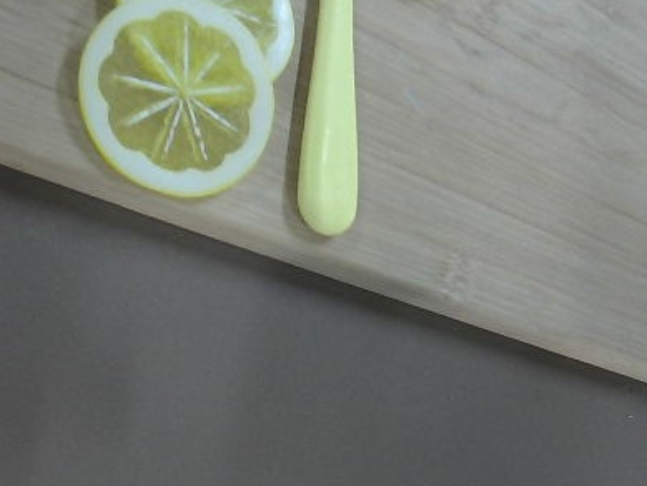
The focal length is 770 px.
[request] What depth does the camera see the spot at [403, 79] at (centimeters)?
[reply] Looks like 28.8 cm.
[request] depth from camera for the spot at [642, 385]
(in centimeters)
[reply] Close to 35.7 cm.
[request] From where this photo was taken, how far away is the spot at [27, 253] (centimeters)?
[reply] Roughly 21.9 cm from the viewpoint.
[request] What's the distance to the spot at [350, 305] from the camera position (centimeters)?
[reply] 27.8 cm from the camera.
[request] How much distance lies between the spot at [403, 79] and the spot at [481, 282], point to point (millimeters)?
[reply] ~80 mm
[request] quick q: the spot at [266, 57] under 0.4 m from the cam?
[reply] Yes.
